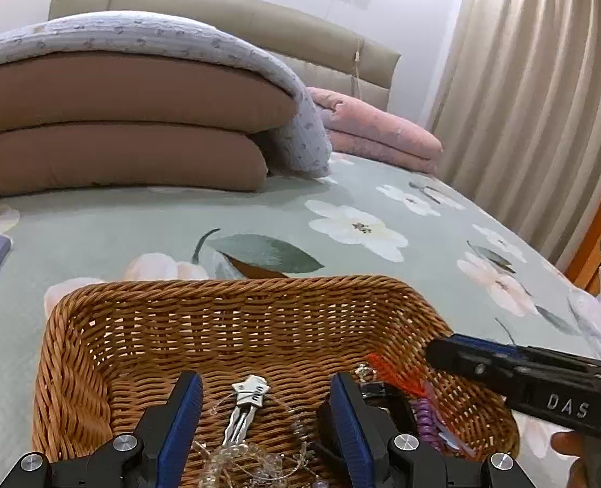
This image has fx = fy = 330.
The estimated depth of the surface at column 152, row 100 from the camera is 17.2 inches.
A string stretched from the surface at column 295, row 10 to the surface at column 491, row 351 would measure 73.0 inches.
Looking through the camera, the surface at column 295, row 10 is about 57.4 inches away.
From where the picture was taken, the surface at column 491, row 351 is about 6.0 inches away.
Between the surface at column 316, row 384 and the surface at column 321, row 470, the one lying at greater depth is the surface at column 316, row 384.
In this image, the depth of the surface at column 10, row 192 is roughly 13.9 inches.
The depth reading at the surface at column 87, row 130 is 15.8 inches.
